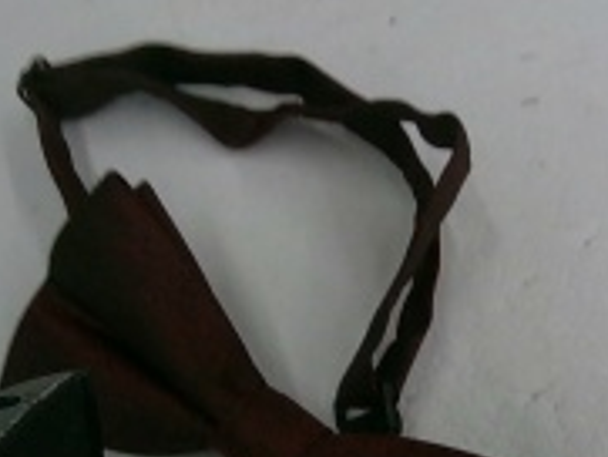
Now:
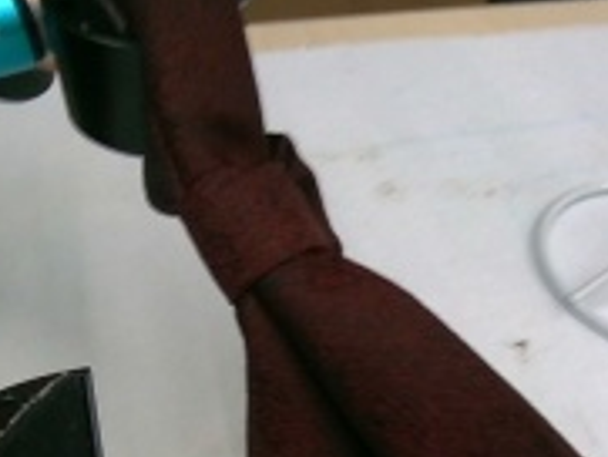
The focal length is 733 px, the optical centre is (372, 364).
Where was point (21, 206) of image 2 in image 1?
out of view
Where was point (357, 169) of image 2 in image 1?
out of view
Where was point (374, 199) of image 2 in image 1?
out of view
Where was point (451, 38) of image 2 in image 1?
out of view
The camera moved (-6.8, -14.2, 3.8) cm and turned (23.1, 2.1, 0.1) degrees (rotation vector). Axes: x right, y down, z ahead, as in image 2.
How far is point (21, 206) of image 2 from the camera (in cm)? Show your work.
Same point in image 1: out of view, so can't triangulate
Depth ≈ 36.9 cm
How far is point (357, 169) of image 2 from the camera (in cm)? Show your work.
Same point in image 1: out of view, so can't triangulate
Depth ≈ 40.7 cm
